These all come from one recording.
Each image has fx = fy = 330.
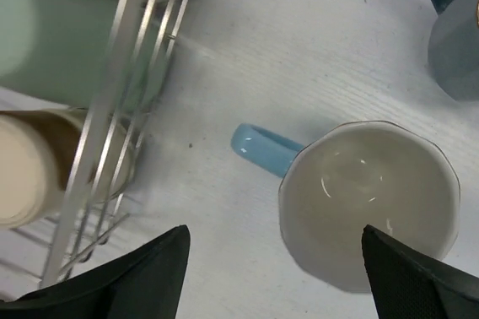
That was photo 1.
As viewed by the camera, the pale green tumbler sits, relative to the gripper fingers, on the left.
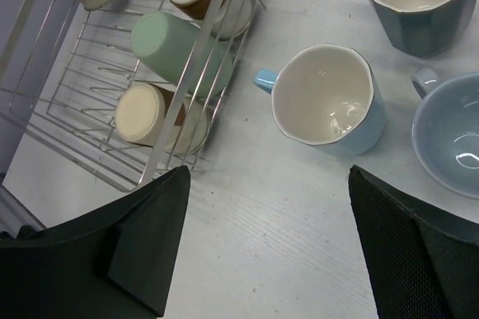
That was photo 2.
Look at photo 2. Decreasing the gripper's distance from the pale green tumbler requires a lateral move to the left.
